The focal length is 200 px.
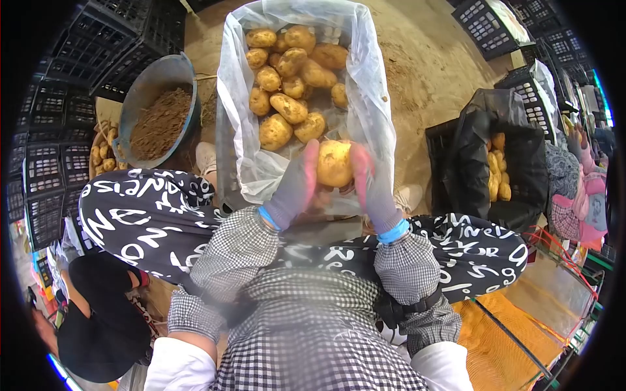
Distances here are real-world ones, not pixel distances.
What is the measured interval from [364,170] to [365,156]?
0.021m

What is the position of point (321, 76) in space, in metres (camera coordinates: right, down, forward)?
(0.013, -0.332, 0.471)

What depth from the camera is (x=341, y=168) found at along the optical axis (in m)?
0.289

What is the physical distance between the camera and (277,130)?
527 millimetres

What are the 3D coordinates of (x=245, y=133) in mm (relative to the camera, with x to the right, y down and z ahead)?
(-181, -169, 470)

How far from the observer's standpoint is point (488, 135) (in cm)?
36.3

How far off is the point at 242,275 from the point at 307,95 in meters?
0.517

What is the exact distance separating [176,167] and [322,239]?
590mm

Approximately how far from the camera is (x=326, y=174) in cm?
29.4

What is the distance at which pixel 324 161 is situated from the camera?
0.288 metres

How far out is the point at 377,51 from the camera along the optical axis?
1.078 ft

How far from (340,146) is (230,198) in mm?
235

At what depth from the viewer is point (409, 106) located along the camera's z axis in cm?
61.8

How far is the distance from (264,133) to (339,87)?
25.6cm

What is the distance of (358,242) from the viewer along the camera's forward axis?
0.454 metres

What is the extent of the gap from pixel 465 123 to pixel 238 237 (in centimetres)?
58.8

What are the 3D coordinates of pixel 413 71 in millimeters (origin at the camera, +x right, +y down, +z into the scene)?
(375, -499, 599)

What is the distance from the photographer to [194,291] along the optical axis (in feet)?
0.815
